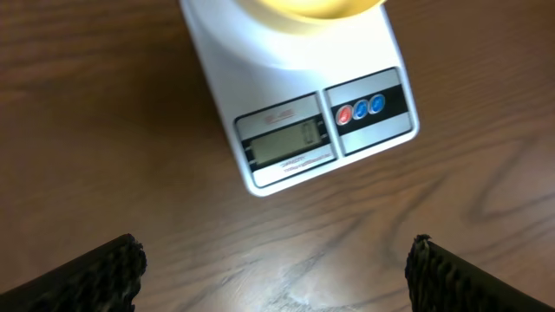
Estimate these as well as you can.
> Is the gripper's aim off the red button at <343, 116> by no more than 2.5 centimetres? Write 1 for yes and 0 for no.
0
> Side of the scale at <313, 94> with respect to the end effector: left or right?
right
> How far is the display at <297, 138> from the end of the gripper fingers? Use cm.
12.8
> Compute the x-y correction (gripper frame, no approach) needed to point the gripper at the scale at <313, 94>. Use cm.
2.6 to the right, 2.0 up
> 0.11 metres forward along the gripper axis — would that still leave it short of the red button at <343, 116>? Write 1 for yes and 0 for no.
1
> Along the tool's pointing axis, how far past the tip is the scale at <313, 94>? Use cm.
14.2
